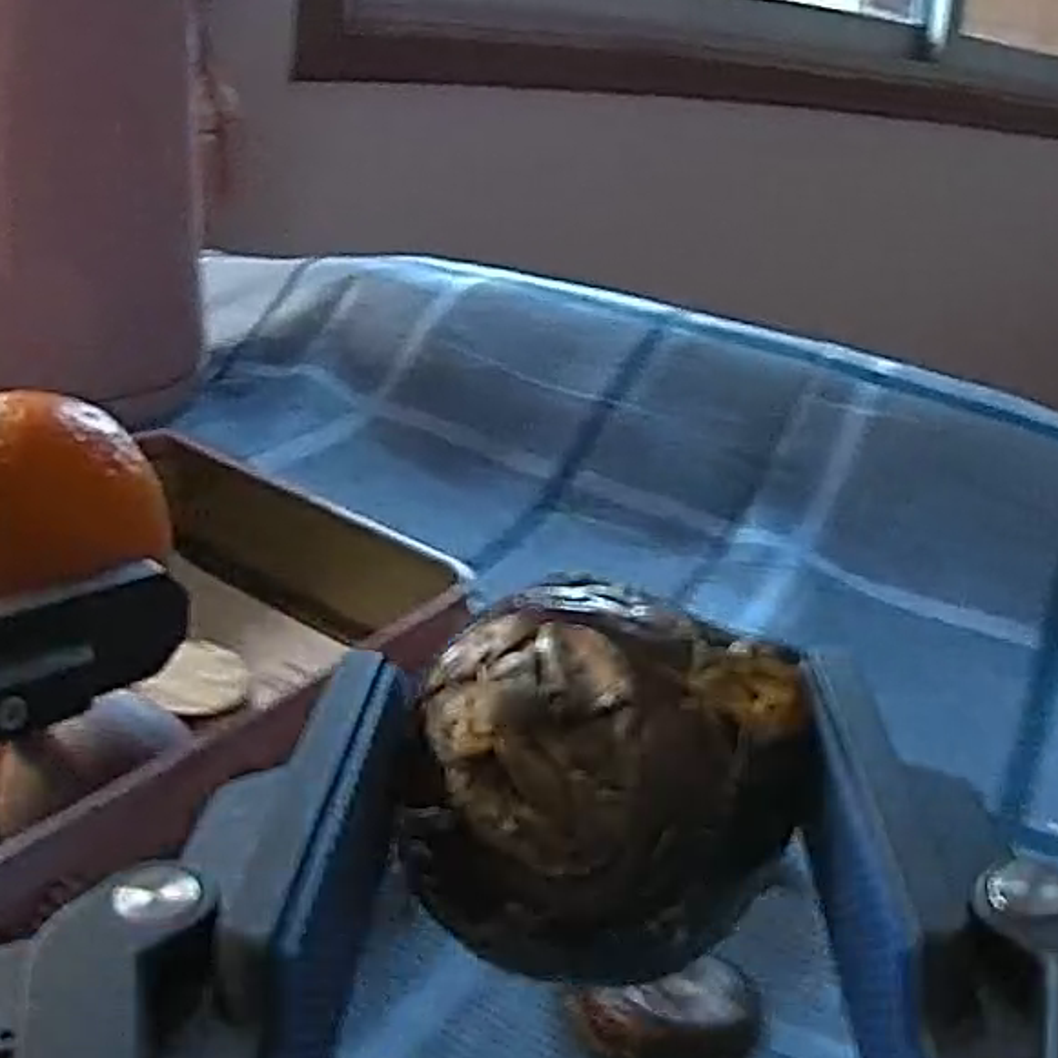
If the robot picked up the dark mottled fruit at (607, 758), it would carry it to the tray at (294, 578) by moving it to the left in the frame.
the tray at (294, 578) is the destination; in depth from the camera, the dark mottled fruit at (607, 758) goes farther
